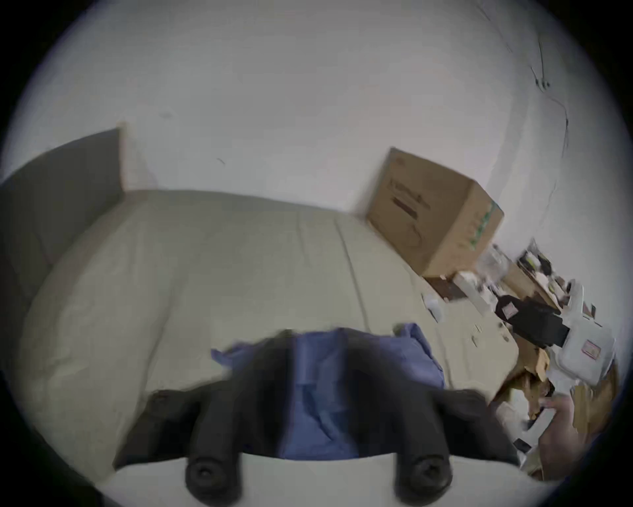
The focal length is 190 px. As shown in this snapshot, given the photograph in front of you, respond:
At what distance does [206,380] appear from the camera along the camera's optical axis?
0.240 metres

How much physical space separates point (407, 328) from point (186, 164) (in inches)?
45.62

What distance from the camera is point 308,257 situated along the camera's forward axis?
0.638 m

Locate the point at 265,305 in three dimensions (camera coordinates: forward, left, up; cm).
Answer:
(42.4, 12.1, -12.2)

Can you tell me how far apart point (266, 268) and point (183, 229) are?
0.352 m

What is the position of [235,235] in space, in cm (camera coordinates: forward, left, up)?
(62.0, 28.7, 6.8)

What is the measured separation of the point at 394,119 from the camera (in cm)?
86.6

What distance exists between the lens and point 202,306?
35.9cm

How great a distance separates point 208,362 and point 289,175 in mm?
918

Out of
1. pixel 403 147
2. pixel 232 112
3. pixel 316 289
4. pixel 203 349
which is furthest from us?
pixel 403 147

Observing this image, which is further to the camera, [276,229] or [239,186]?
[239,186]

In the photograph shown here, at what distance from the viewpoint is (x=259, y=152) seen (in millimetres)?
824

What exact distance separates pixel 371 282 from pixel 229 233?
530 millimetres

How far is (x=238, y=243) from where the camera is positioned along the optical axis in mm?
587

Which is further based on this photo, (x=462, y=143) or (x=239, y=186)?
(x=462, y=143)

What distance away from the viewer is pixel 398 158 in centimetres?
94.1

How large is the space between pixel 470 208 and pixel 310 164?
81.5cm

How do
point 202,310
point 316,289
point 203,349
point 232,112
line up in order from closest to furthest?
point 203,349 → point 202,310 → point 316,289 → point 232,112

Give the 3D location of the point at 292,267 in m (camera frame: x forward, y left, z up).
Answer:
(0.571, 0.074, -0.040)

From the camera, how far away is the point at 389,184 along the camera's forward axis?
1.026 metres

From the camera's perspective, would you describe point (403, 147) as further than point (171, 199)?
Yes

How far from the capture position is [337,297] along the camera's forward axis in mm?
521

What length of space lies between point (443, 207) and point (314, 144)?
70.2 cm
